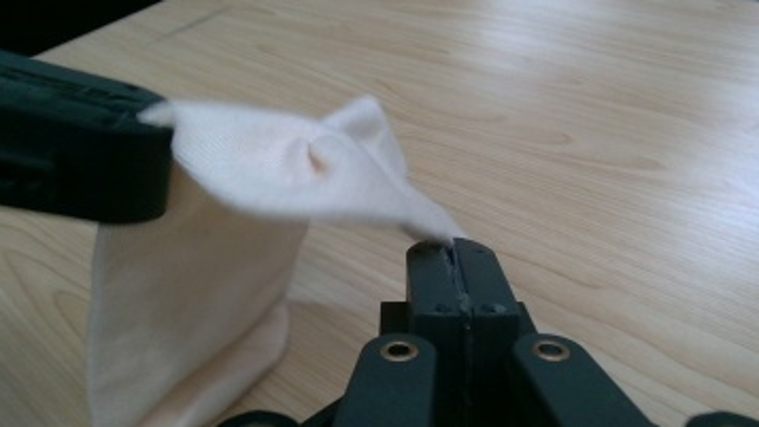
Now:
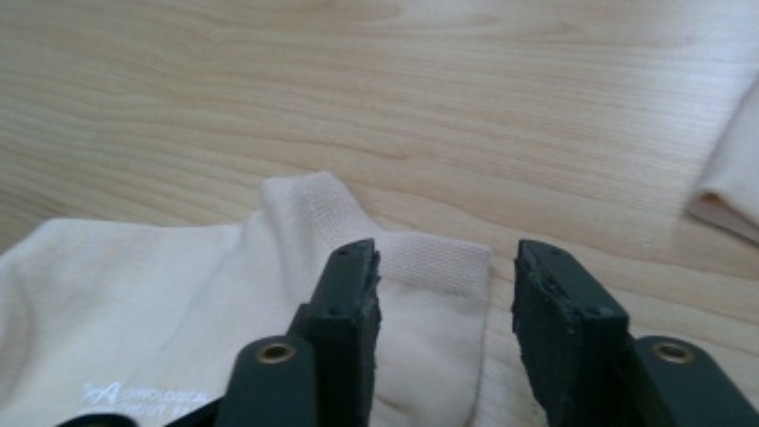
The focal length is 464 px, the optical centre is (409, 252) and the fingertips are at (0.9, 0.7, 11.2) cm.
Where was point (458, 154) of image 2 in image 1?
[645, 292]
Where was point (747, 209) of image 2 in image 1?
out of view
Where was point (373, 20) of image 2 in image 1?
[545, 143]
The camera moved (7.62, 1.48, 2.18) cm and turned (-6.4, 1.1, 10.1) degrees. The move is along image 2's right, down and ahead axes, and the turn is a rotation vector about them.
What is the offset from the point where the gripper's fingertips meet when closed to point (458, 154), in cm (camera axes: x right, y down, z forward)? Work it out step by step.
In image 1: (645, 292)
Lens distortion: small
Without the rotation = (645, 292) rotated by (6.4, -1.1, -10.1) degrees = (633, 199)
Shift in x = 633 - 458 = 175 px
Pixels from centre = 633 - 409 = 224 px
Depth = (focal length * move right - pixels from centre * move ahead) / shift = (464 * 7.62 - 224 * 2.18) / 175 = (3535.68 - 488.32) / 175 = 3047.36 / 175 = 17.4 cm
Right of the camera = (x - centre x) * depth / focal length = (458 - 409) * 17.4 / 464 = 1.8 cm
Down from the camera = (y - centre y) * depth / focal length = (154 - 252) * 17.4 / 464 = -3.7 cm
From the fingertips = (right, down, depth) - fingertips = (1.8, -3.7, 17.4) - (0.9, 0.7, 11.2) = (0.9, -4.4, 6.2) cm
Is that point where the fingertips would close? no
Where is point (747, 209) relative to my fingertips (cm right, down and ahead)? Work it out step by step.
In image 1: out of view, so can't triangulate
Depth by eye: about 13.0 cm
Right of the camera = (x - centre x) * depth / focal length = (747 - 409) * 13.0 / 464 = 9.5 cm
Down from the camera = (y - centre y) * depth / focal length = (209 - 252) * 13.0 / 464 = -1.2 cm
From the fingertips = (right, down, depth) - fingertips = (9.5, -1.2, 13.0) - (0.9, 0.7, 11.2) = (8.6, -1.9, 1.8) cm
Is that point where the fingertips would close? no
